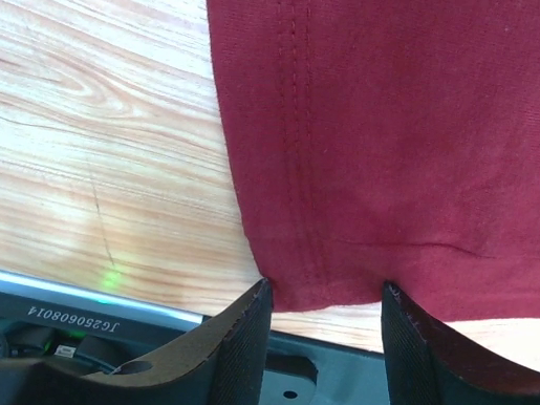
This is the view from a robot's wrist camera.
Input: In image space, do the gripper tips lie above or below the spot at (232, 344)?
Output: Above
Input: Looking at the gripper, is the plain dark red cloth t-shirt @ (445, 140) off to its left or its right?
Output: Right
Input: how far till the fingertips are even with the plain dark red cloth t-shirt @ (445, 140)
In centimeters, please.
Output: 1.3 cm
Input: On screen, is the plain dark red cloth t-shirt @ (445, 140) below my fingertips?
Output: No
